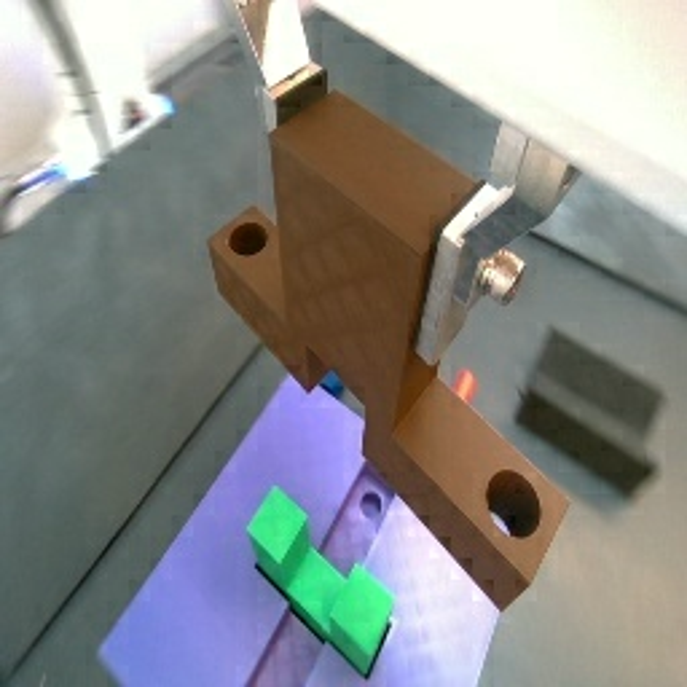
[request] Determine the distance from the surface at (x=226, y=148) to the surface at (x=618, y=385).
[reply] about 0.462 m
[request] Which is farther out, the surface at (x=189, y=540) or the surface at (x=226, y=148)?
[reply] the surface at (x=226, y=148)
[request] How far away from the viewer does the surface at (x=366, y=285) sit?
[reply] about 0.138 m
[request] Say how far the surface at (x=366, y=191) is from the surface at (x=366, y=285).
[reply] about 0.023 m
[request] Now find how far the surface at (x=178, y=41) is from the surface at (x=189, y=540).
[reply] about 0.787 m
[request] closer one? the surface at (x=366, y=191) / the surface at (x=178, y=41)
[reply] the surface at (x=366, y=191)
